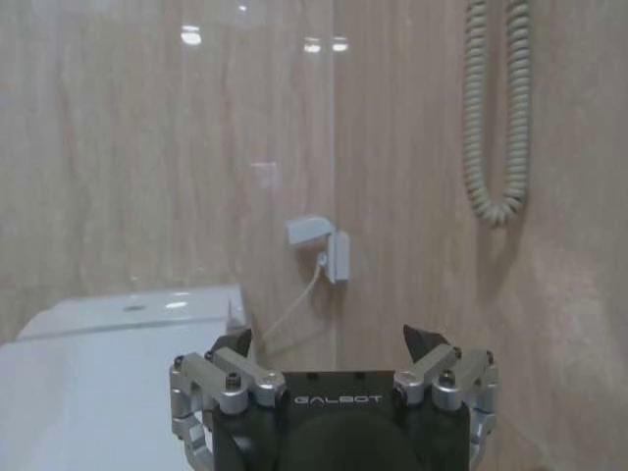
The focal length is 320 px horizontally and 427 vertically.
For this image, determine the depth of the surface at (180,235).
about 32.2 inches
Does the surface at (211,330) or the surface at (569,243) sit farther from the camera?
the surface at (211,330)
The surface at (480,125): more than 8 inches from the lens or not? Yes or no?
yes
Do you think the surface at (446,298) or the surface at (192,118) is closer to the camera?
the surface at (446,298)
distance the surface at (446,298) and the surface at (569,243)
about 6.1 inches
